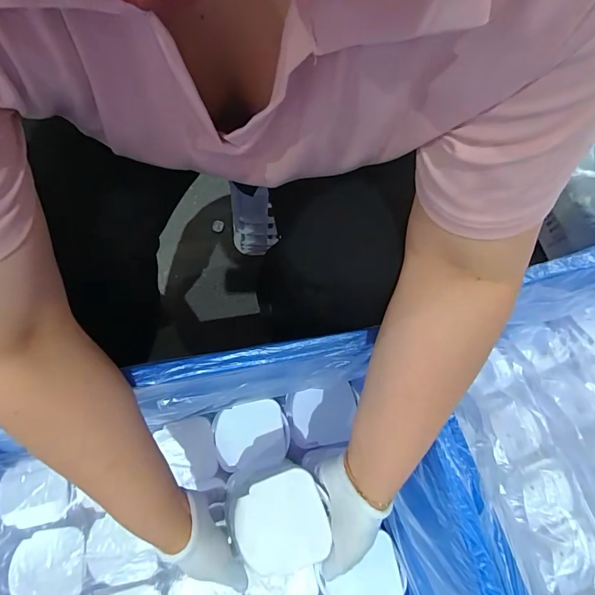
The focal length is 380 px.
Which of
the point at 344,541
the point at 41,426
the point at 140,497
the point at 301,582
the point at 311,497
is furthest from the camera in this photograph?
the point at 301,582

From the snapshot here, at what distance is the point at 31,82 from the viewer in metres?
0.18

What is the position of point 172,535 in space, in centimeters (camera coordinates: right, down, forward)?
(-11.3, 21.6, 32.2)

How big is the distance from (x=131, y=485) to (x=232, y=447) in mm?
205

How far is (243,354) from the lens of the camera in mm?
360

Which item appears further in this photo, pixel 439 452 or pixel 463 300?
pixel 439 452

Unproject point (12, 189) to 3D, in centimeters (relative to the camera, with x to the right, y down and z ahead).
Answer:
(-16.3, -6.1, 21.2)

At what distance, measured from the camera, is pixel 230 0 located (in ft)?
0.64

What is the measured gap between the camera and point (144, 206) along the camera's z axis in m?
0.39

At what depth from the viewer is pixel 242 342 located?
0.70 m

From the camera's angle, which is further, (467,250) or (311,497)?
(311,497)

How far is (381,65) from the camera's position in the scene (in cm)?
20.1

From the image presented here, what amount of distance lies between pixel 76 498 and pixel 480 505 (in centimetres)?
49.7

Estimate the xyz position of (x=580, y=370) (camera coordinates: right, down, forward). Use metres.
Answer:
(0.462, 0.122, 0.636)

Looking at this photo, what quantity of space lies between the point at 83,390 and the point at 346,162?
27.4cm

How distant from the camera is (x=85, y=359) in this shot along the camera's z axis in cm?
30.0

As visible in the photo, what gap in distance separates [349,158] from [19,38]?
20.2cm

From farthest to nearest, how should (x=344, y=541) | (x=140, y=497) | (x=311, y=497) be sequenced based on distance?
(x=311, y=497) → (x=344, y=541) → (x=140, y=497)

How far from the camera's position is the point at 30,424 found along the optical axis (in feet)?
0.86

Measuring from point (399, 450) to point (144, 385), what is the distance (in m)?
0.24

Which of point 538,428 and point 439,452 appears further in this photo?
point 538,428

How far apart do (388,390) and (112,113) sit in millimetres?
284

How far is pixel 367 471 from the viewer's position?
33.3 centimetres
